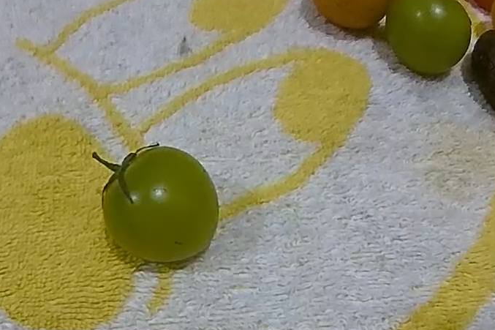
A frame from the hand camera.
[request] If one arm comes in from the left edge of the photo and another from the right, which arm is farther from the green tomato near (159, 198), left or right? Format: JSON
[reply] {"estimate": "right"}
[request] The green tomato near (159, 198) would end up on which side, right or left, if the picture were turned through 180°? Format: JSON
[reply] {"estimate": "right"}
